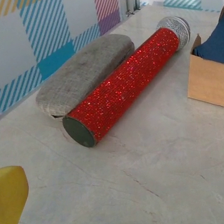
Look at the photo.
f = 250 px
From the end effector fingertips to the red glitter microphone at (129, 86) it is 168 millimeters.
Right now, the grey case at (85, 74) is 195 millimeters from the gripper tips.
